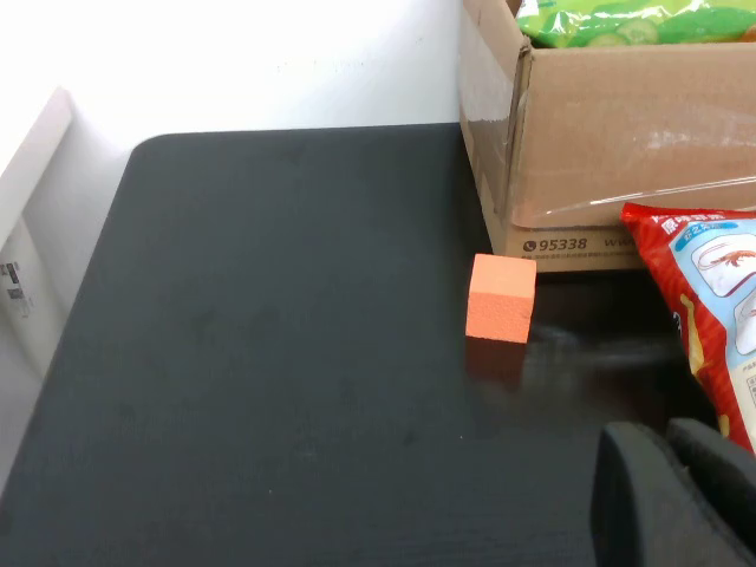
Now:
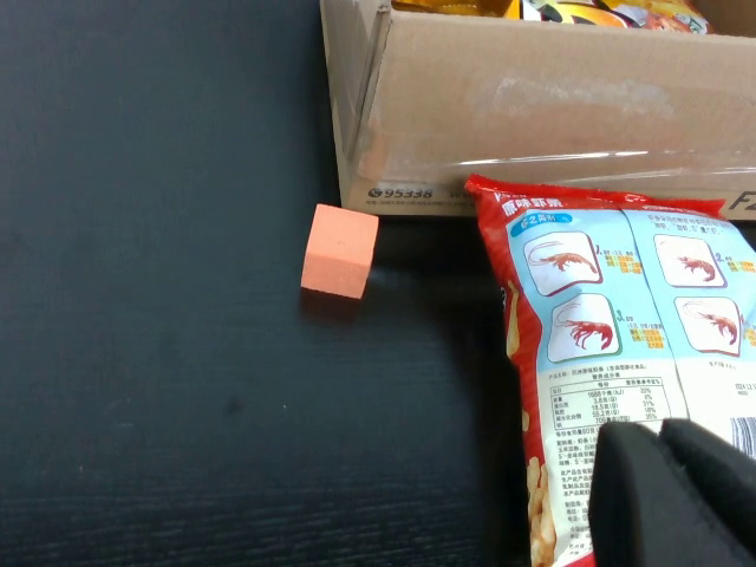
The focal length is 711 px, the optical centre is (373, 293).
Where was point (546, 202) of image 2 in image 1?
[707, 217]
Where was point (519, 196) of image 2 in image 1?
[677, 215]
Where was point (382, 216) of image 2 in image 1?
[537, 275]
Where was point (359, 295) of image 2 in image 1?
[524, 340]
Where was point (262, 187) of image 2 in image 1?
[421, 259]
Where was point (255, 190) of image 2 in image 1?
[415, 262]
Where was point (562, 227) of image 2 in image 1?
[728, 231]
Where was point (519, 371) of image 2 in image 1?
[708, 381]
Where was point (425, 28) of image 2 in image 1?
[565, 62]
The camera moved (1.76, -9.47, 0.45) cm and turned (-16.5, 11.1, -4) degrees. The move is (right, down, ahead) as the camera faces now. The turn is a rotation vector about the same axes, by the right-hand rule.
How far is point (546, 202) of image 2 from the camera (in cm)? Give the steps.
Same point in image 1: (707, 217)
Lens distortion: small
Corrected for the turn = (707, 217) rotated by (16.5, -11.1, 4) degrees = (578, 30)
Parallax in y = 30 - 202 = -172 px
Pixels from centre = 30 - 293 = -263 px
Depth = (focal length × move down - pixels from centre × move ahead) / parallax = (711 × (-9.47) - (-263) × 0.45) / (-172) = (-6733.17 - (-118.35)) / (-172) = -6614.82 / (-172) = 38.5 cm
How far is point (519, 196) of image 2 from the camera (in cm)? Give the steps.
Same point in image 1: (677, 215)
Lens distortion: small
Corrected for the turn = (677, 215) rotated by (16.5, -11.1, 4) degrees = (551, 24)
Parallax in y = 24 - 196 = -172 px
Pixels from centre = 24 - 293 = -269 px
Depth = (focal length × move down - pixels from centre × move ahead) / parallax = (711 × (-9.47) - (-269) × 0.45) / (-172) = (-6733.17 - (-121.05)) / (-172) = -6612.12 / (-172) = 38.4 cm
